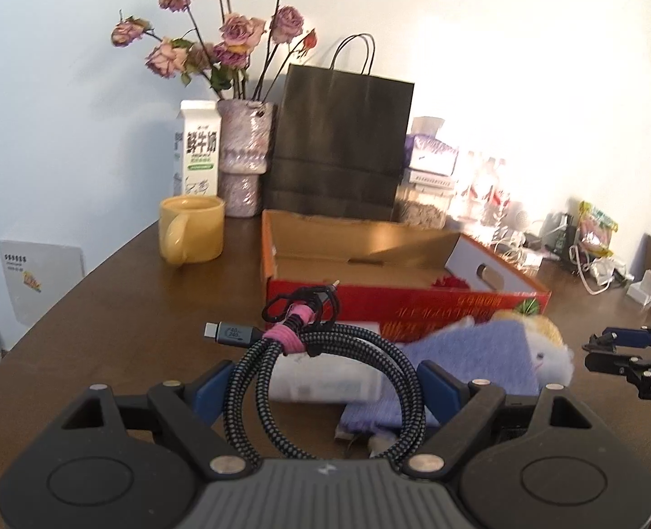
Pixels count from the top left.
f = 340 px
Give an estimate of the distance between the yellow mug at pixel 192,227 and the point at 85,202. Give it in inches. 23.5 inches
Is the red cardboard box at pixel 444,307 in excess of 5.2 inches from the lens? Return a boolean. True
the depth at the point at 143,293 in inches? 14.0 inches
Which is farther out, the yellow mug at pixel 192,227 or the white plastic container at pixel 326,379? The yellow mug
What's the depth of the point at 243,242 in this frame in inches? 21.6 inches
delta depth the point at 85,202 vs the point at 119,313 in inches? 17.2 inches
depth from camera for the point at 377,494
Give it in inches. 1.9 inches
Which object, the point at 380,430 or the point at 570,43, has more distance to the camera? The point at 570,43
